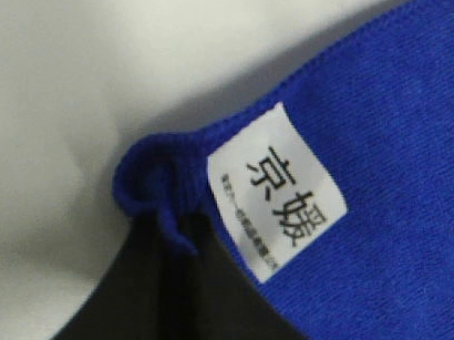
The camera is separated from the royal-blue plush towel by 14.0 centimetres.
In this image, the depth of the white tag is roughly 12.9 centimetres.
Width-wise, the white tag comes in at 2.8 centimetres.
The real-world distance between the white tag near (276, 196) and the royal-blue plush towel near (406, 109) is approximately 4.3 centimetres.
